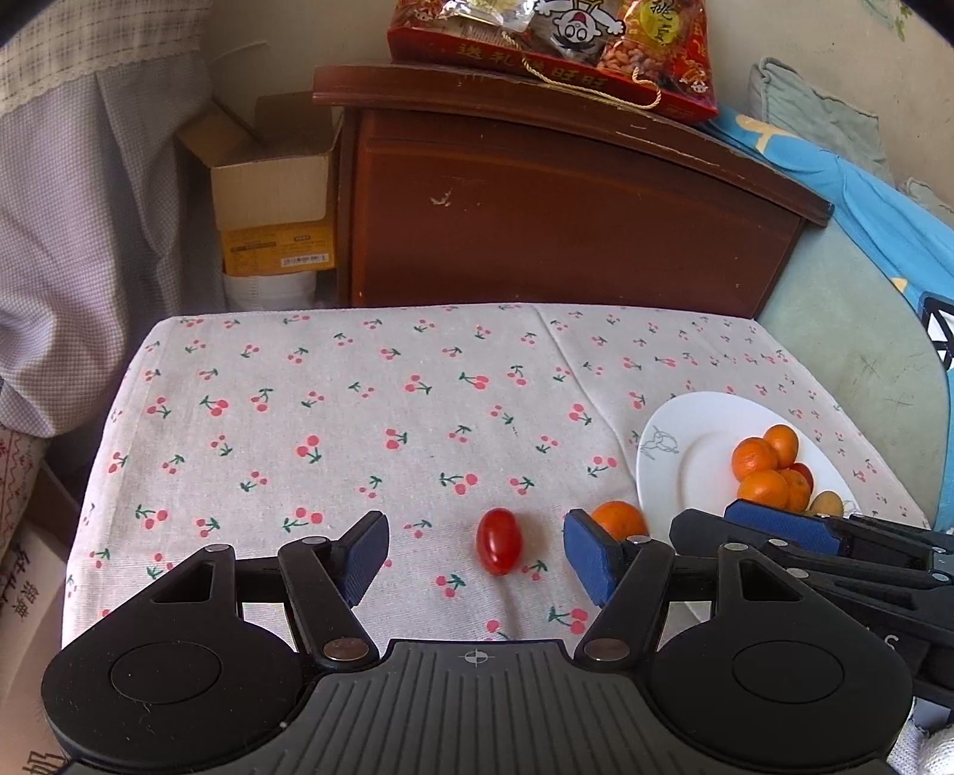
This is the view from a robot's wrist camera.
- Which half of the photo should I crop off to keep the part of the cardboard box at column 275, row 197, left or right?
- right
- Is there more horizontal room between the cardboard box at column 275, row 197 and the right edge of the photo than between it and the left edge?
- yes
